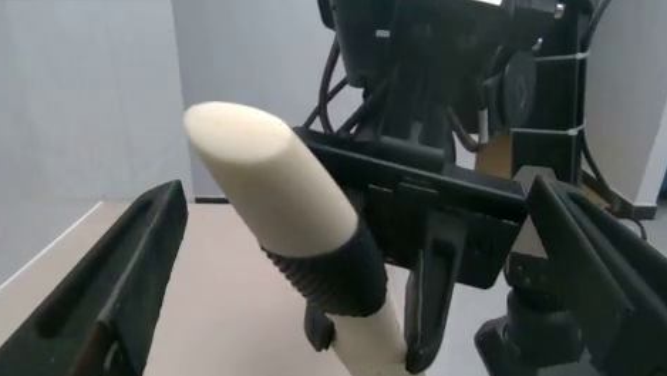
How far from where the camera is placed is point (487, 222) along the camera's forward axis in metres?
0.216

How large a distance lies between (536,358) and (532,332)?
4.0 cm

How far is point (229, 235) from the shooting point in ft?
2.913

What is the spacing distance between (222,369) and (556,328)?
39.3cm

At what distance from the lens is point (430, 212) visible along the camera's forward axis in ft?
0.713

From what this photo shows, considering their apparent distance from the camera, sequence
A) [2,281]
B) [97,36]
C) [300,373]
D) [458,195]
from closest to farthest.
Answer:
[458,195]
[300,373]
[2,281]
[97,36]

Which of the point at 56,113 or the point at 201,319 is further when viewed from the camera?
the point at 56,113

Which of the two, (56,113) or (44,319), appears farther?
(56,113)

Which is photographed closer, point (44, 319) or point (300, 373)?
point (44, 319)

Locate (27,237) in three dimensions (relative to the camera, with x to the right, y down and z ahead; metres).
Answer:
(-0.511, 0.082, 0.756)

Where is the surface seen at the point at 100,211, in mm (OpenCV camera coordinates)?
(-499, 50, 977)

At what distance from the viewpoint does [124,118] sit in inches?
43.92

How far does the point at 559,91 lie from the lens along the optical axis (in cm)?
43.4

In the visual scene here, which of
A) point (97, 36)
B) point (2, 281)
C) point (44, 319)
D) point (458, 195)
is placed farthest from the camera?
point (97, 36)

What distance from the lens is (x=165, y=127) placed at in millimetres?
1377

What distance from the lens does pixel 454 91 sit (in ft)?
0.816

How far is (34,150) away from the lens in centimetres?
77.3

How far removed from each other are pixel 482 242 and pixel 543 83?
27.9 cm

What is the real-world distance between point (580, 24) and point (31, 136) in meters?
0.800

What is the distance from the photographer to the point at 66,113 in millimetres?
863

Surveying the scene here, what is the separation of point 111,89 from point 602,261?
1126mm

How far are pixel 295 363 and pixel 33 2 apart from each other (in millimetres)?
709

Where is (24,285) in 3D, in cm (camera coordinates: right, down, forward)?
(-47.2, 14.9, 68.7)
